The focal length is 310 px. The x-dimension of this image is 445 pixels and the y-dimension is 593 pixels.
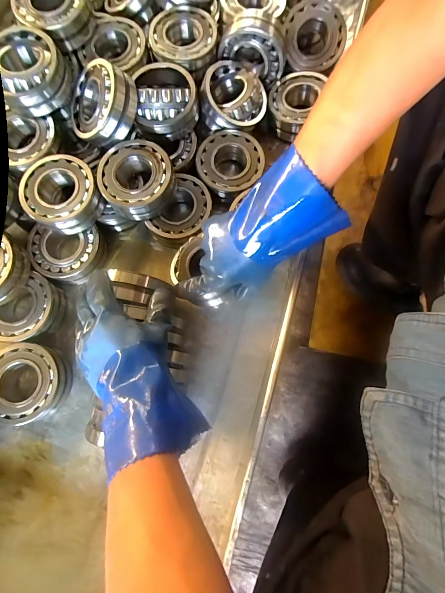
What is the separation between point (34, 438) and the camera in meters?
0.473

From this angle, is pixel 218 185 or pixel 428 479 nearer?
pixel 428 479

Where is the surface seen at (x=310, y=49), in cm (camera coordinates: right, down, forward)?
(18.4, -51.6, 63.9)

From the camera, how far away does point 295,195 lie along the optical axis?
320 millimetres

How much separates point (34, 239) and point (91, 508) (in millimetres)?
428

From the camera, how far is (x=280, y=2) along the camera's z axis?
1.832 ft

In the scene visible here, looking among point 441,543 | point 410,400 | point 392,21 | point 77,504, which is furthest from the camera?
point 77,504

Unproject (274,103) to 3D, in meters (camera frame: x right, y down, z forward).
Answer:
(0.092, -0.346, 0.549)

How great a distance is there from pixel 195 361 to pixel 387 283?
393 mm

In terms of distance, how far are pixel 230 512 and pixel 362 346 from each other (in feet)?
1.252

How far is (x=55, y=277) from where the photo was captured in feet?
1.608

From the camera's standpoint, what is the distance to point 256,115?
0.540 meters

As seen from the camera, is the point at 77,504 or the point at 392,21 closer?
the point at 392,21

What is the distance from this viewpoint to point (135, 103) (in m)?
0.491

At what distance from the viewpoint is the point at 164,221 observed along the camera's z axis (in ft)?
1.645

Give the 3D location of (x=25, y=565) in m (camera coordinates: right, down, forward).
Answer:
(-0.277, 0.379, 0.431)

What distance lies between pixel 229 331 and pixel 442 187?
328mm

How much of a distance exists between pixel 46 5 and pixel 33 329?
527 millimetres

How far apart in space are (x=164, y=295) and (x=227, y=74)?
1.424 feet

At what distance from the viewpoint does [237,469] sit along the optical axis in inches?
17.44

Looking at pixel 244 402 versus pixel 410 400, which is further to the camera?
pixel 244 402

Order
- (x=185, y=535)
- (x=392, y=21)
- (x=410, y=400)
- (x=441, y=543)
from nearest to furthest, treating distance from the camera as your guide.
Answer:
(x=441, y=543)
(x=410, y=400)
(x=185, y=535)
(x=392, y=21)

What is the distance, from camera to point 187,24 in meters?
0.537
